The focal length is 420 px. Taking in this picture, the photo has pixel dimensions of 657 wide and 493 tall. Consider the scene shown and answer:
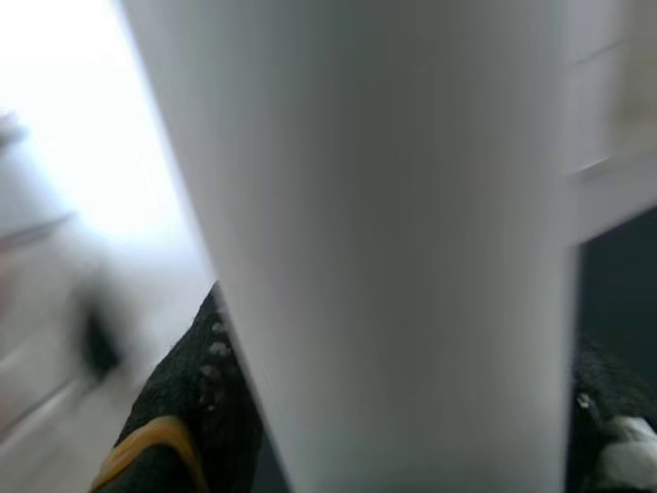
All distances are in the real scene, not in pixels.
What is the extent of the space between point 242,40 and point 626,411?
0.235 ft

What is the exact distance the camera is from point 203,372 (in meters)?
0.06

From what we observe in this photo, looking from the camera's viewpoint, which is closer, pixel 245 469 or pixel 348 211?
pixel 348 211

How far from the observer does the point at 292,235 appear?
0.05m

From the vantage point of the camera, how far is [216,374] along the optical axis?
62 millimetres

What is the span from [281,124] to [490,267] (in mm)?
28

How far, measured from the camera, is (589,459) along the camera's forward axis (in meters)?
0.06

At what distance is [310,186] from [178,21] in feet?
0.07

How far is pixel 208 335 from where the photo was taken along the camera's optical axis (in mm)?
64

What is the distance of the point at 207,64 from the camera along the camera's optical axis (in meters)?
0.04

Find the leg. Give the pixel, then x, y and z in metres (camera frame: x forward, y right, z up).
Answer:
[391, 235], at (0.045, 0.007, 0.000)

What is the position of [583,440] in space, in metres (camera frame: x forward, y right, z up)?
(0.062, 0.039, -0.031)

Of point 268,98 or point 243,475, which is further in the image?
point 243,475

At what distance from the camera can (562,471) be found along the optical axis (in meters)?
0.06

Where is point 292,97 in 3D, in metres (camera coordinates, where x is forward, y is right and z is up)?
(0.041, -0.004, 0.014)

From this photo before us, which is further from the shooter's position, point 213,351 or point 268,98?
point 213,351

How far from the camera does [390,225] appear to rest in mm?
45
